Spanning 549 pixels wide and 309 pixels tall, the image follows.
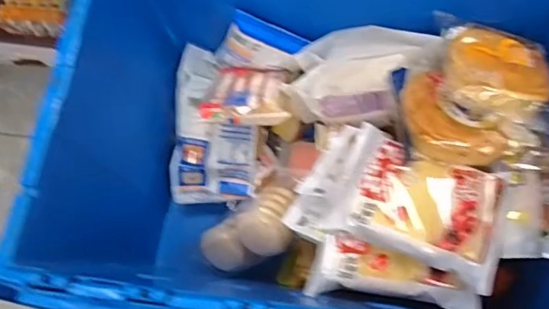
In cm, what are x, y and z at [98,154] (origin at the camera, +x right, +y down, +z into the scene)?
(-21.6, 0.0, 66.6)

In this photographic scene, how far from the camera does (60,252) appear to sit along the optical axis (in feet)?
1.963

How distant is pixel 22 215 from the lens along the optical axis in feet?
1.736

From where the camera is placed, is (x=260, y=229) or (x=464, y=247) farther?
(x=260, y=229)

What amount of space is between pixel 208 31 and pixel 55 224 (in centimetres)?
36.1

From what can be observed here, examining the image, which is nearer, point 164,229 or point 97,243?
point 97,243

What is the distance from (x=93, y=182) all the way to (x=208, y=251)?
0.628 ft

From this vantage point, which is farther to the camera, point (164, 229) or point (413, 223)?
point (164, 229)

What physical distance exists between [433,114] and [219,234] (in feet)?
1.130

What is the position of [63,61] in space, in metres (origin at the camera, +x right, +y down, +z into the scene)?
(-0.221, -0.099, 0.571)

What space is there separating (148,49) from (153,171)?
0.607 ft

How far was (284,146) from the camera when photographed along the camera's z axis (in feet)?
2.680

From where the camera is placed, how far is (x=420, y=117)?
0.560m

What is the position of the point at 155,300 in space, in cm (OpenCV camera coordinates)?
(-10.3, 12.8, 46.8)

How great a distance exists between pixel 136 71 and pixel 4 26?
85.5cm

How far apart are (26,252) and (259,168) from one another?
1.207 ft

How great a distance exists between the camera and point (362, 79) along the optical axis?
2.087ft

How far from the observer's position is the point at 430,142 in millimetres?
549

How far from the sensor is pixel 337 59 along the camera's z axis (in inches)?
27.19

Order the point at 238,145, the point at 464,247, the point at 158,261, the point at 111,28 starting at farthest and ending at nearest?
the point at 158,261, the point at 238,145, the point at 111,28, the point at 464,247

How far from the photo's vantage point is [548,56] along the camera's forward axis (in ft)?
2.029

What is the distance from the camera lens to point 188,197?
0.810m

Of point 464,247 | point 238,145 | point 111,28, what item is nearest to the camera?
point 464,247
